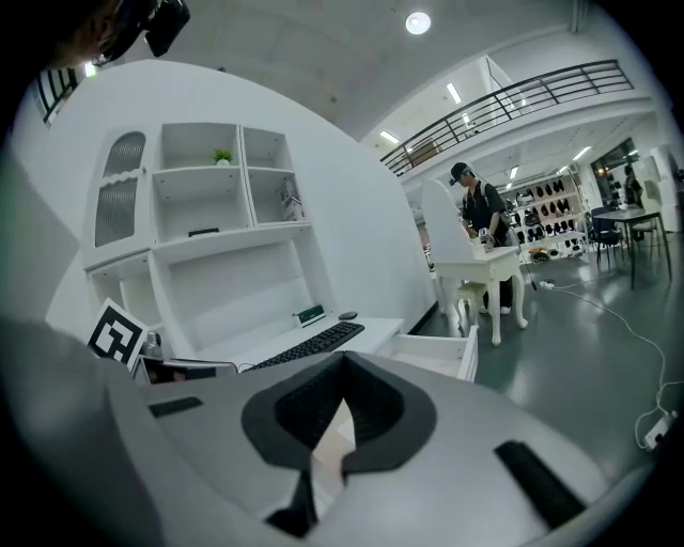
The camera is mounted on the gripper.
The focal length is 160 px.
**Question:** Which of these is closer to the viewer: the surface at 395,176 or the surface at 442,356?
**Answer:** surface at 442,356

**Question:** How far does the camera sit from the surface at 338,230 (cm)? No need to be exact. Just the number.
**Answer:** 117

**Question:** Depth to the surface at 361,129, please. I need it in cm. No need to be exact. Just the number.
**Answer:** 350

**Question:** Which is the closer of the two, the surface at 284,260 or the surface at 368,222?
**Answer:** surface at 284,260

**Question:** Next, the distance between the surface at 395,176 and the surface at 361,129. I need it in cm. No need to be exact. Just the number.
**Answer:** 274

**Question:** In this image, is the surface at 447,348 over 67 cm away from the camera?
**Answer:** No

